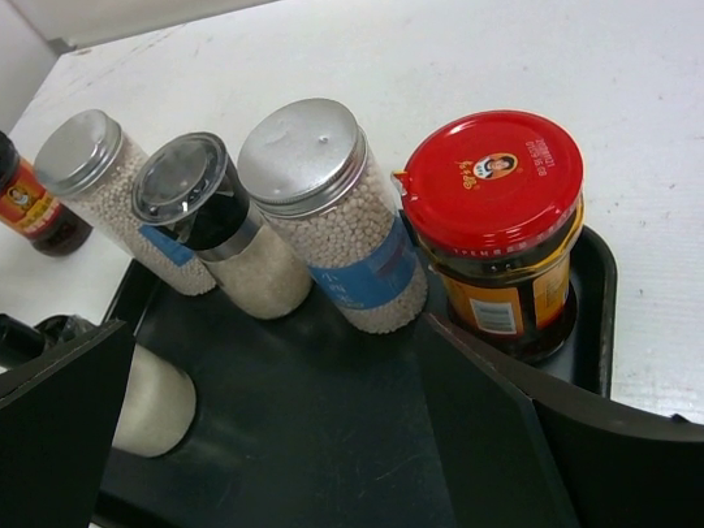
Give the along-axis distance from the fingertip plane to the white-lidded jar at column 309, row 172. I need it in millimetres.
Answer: 84 millimetres
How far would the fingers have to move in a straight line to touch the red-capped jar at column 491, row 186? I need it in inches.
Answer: 3.9 inches
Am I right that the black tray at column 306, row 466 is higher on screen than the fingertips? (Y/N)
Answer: N
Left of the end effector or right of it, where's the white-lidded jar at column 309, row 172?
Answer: right
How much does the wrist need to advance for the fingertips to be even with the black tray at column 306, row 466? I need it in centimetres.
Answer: 2.1 centimetres
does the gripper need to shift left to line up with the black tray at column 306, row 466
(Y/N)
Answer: N
